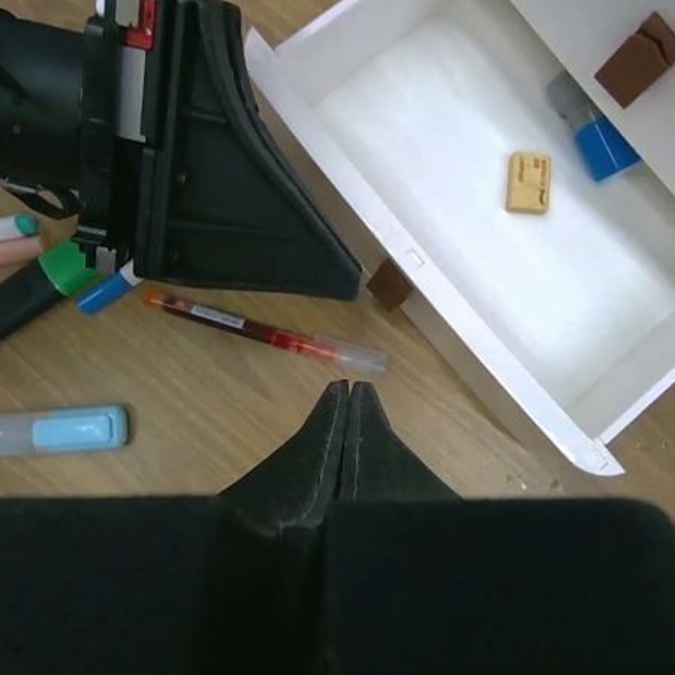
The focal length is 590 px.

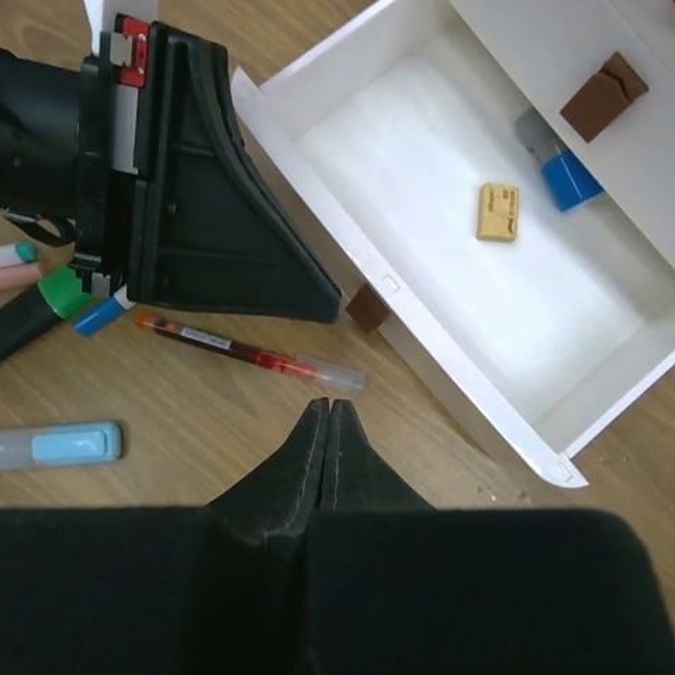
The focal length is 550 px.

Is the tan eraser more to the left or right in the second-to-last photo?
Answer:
right
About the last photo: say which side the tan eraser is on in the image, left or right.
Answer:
right
